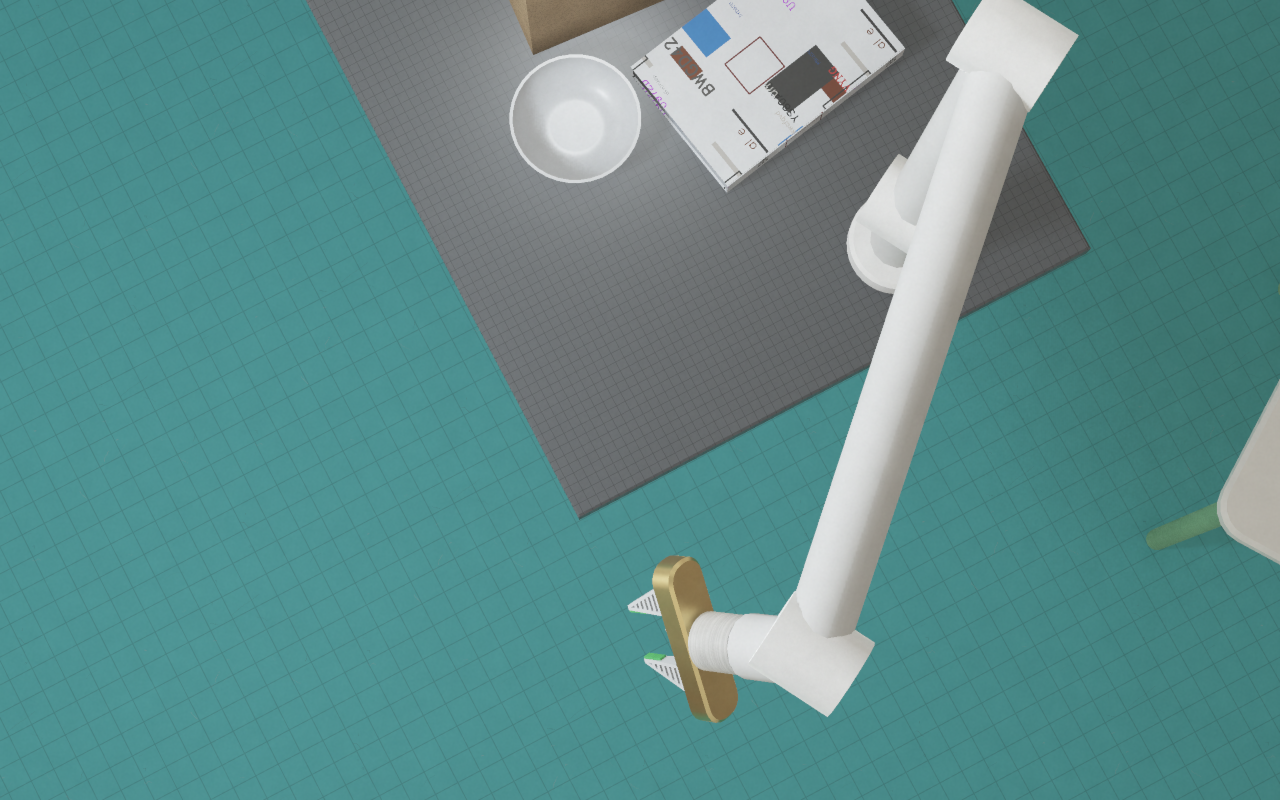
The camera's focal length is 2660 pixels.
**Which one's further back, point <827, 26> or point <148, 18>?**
point <148, 18>

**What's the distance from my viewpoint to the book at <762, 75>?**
2.60 meters

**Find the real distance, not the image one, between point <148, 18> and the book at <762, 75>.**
1.27 meters

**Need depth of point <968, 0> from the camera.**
3.59 meters

